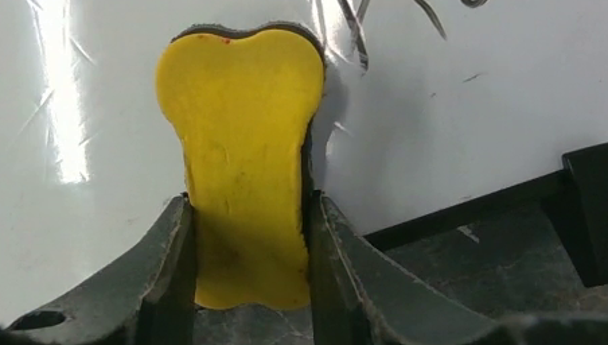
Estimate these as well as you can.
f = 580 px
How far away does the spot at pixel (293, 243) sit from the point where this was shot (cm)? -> 13.8 cm
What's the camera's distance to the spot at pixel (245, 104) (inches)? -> 5.0 in
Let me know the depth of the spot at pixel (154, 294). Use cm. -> 8.4 cm
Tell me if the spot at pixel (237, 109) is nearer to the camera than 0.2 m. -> yes
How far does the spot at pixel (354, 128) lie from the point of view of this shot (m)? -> 0.168 m
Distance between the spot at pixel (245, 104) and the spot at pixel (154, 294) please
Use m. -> 0.056 m
